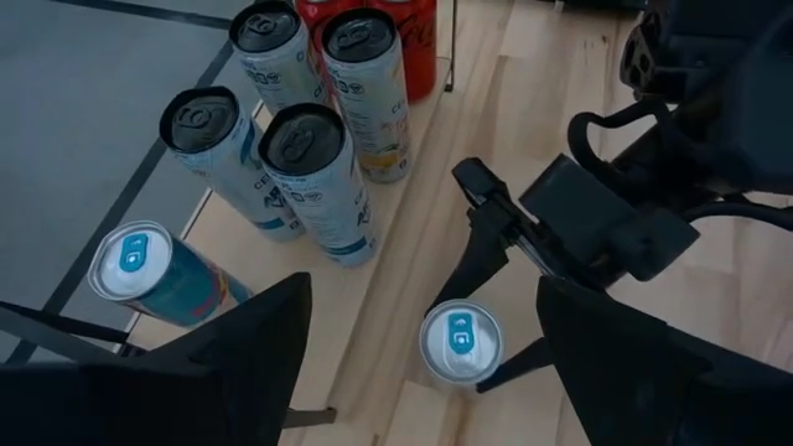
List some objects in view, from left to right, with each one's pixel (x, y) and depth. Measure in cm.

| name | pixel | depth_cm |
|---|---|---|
| white can | [270, 41] | 29.0 |
| white can | [307, 150] | 24.0 |
| white can | [362, 47] | 27.6 |
| red soda can | [415, 20] | 35.7 |

